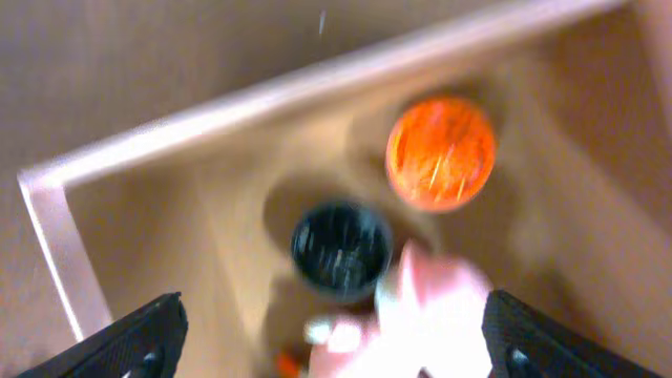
Question: Can I get the width of the orange spoked wheel-like toy located at 439,159?
Answer: 5.2 centimetres

Question: Checking: how far is the orange spoked wheel-like toy located at 439,159 from my camera right now?
Answer: 16.5 centimetres

